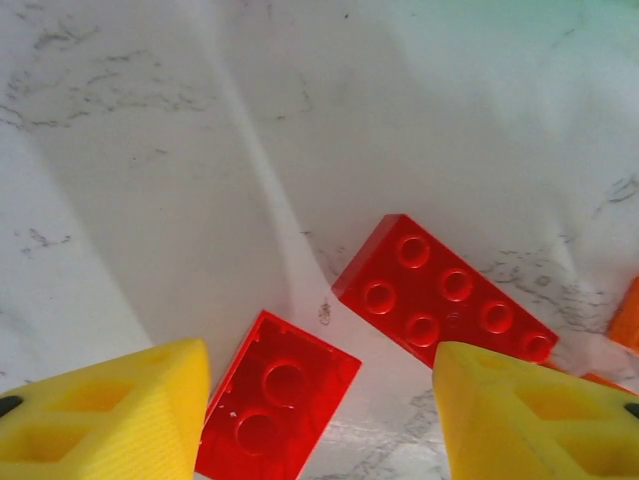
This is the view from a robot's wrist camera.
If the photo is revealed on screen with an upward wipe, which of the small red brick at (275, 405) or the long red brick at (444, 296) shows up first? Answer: The small red brick.
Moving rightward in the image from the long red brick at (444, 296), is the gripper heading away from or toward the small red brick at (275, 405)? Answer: Away from.
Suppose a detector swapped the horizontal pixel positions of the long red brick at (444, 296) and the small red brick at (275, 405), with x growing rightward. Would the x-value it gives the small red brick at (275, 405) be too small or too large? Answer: Too large.
